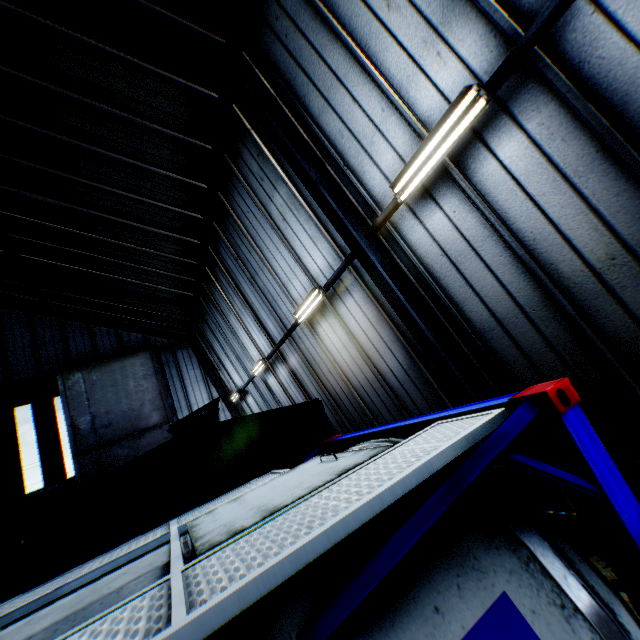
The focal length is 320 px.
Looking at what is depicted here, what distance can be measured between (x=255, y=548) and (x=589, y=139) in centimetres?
485

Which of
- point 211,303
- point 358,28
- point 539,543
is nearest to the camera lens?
point 539,543

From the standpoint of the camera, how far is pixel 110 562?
7.64 feet

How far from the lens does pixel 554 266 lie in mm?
4238

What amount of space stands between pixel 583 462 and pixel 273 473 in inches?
107

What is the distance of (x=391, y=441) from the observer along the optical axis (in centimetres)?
246

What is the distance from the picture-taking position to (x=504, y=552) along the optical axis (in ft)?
4.81

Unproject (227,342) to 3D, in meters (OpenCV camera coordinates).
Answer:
(-4.53, 1.10, 15.69)

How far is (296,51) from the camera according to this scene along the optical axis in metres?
5.83

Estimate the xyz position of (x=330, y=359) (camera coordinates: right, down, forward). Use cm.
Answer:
(30, 114, 924)

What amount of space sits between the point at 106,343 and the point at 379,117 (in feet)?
63.6

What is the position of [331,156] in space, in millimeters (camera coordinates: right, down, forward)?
(224, -3187, 6238)

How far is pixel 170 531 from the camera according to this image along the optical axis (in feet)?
8.31

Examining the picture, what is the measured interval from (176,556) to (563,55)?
548cm

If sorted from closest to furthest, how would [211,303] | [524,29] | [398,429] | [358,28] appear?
1. [398,429]
2. [524,29]
3. [358,28]
4. [211,303]

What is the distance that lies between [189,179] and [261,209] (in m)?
3.06

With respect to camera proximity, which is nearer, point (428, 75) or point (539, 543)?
point (539, 543)

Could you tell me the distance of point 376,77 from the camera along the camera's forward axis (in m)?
4.84

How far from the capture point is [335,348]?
352 inches

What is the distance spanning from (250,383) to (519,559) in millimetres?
15300

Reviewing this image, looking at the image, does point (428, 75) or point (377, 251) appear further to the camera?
point (377, 251)

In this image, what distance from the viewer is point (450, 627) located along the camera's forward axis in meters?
1.22

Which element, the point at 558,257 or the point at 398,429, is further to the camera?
the point at 558,257
